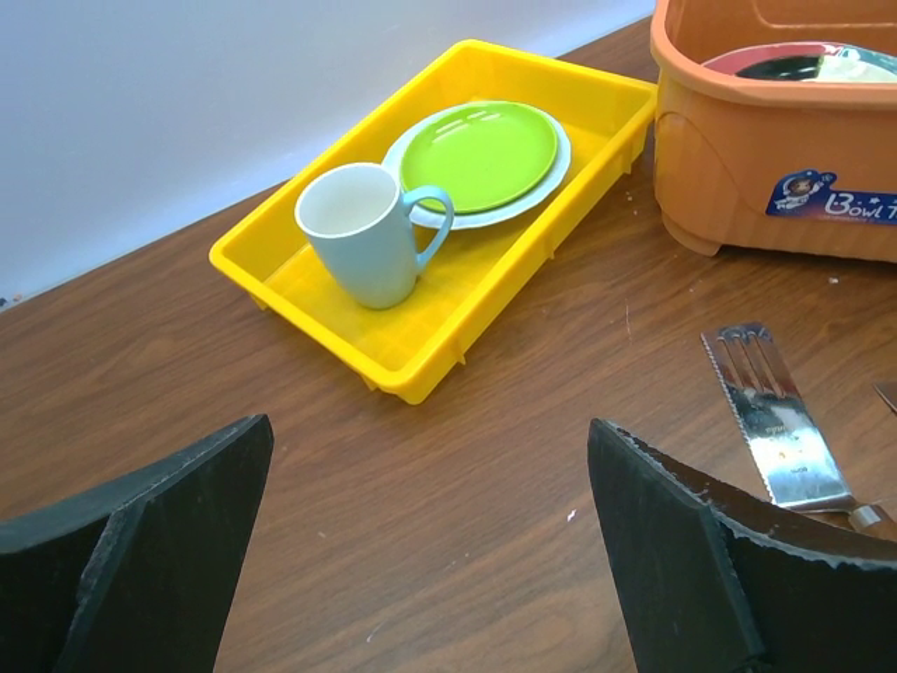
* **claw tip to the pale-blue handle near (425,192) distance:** 297 mm.
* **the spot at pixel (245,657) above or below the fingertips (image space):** Below.
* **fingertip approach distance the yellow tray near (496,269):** 230 mm.
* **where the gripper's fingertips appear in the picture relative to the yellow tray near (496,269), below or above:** Below.
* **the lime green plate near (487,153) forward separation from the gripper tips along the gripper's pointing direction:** 393 mm.
